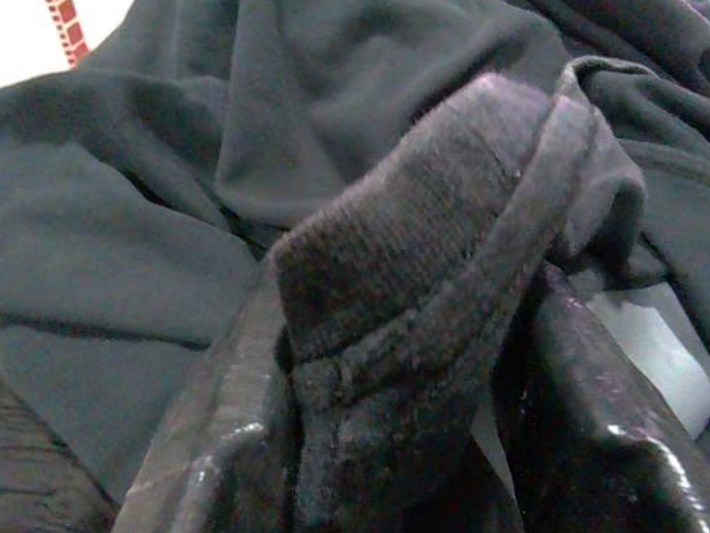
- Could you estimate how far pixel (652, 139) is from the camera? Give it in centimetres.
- 13.2 centimetres
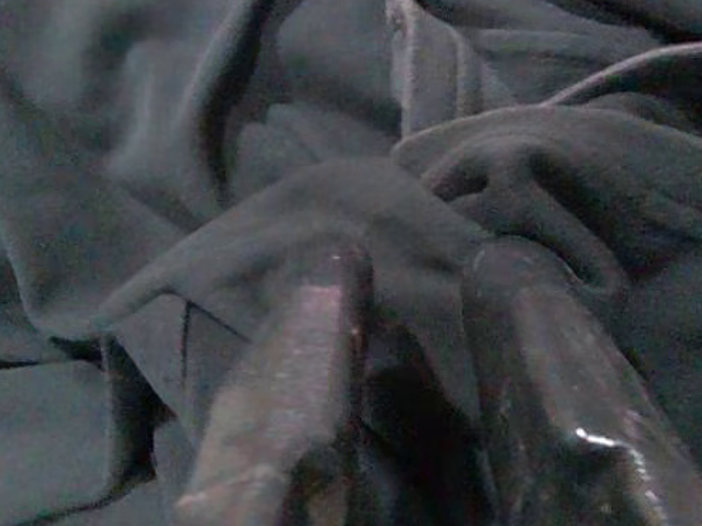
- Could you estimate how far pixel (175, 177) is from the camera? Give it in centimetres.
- 13.0 centimetres
